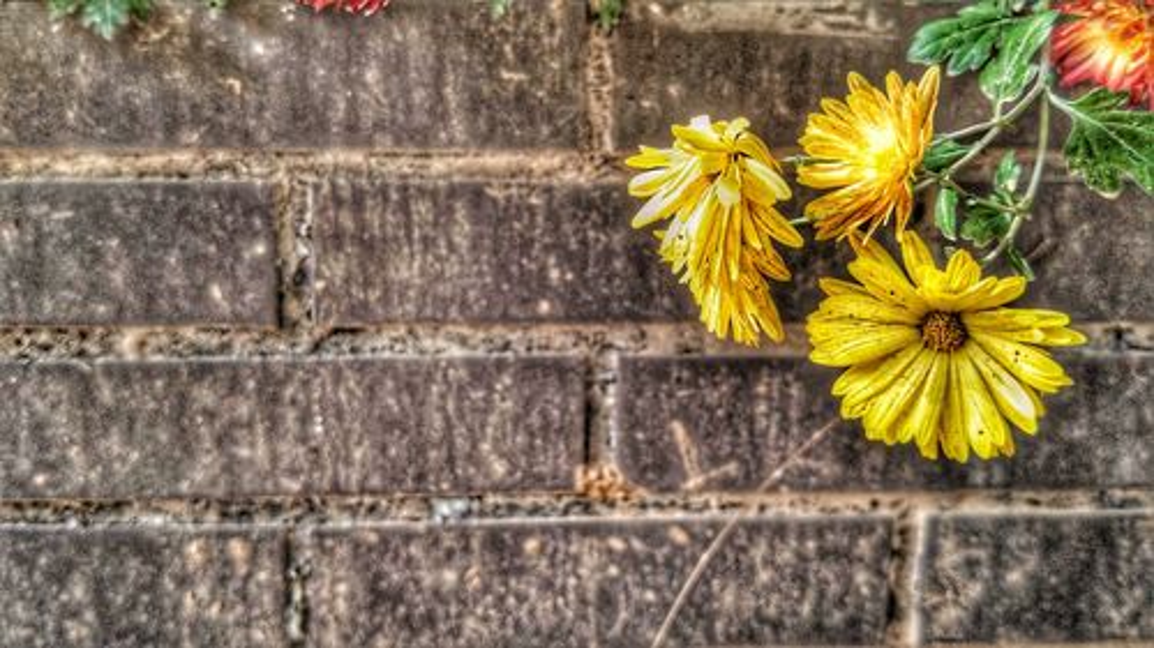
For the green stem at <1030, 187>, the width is 3mm.
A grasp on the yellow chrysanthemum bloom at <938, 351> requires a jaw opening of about 71mm.
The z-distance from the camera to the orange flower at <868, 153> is 365mm.
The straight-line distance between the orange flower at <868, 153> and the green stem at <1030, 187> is 71mm.
